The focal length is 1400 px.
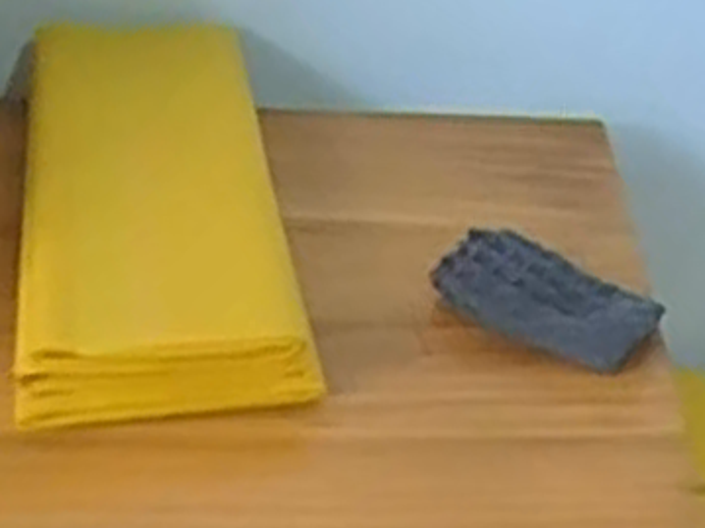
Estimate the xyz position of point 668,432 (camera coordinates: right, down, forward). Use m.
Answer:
(0.140, 0.075, 0.609)

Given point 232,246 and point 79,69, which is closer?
point 232,246

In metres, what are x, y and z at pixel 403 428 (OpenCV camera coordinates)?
(0.023, 0.073, 0.622)

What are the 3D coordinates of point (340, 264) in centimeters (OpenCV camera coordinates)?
(-0.6, 0.0, 71.0)

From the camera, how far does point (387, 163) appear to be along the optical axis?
80.4cm

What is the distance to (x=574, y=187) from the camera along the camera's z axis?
77.4 cm

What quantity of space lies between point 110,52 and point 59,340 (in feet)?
0.902

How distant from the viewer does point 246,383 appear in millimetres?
610

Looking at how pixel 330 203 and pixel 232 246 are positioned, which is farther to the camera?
pixel 330 203

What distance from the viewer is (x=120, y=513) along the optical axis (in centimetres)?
57.6

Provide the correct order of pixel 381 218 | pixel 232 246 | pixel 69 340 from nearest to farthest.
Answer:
1. pixel 69 340
2. pixel 232 246
3. pixel 381 218

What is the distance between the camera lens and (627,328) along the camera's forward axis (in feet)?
2.115

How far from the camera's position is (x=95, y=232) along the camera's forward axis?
25.68 inches

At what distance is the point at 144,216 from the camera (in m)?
0.674

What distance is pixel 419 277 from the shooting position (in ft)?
2.288

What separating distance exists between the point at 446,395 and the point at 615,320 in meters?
0.088

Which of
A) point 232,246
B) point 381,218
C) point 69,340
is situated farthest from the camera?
point 381,218

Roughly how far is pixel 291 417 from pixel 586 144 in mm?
293

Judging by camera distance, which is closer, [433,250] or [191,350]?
[191,350]

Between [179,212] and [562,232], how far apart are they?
20.5cm

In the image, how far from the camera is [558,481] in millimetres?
593

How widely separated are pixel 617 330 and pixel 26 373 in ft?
0.865

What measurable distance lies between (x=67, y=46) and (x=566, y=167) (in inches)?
11.69
